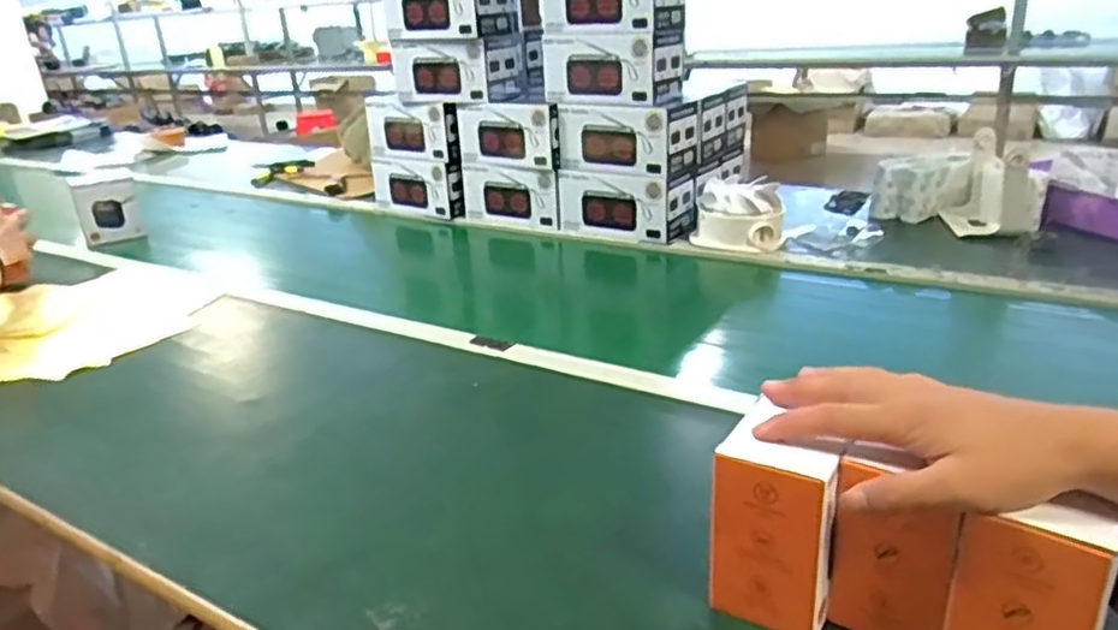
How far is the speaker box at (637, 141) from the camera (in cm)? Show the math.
Edges: (559, 142), (698, 139)
Actual size ≈ 21.5 cm
Size in the image = √((698 - 559)² + (142 - 139)²) = 139 px
Focal length ≈ 770 px
Depth = focal length × actual size / size in the image = 770 × 21.5 / 139 = 119.1 cm
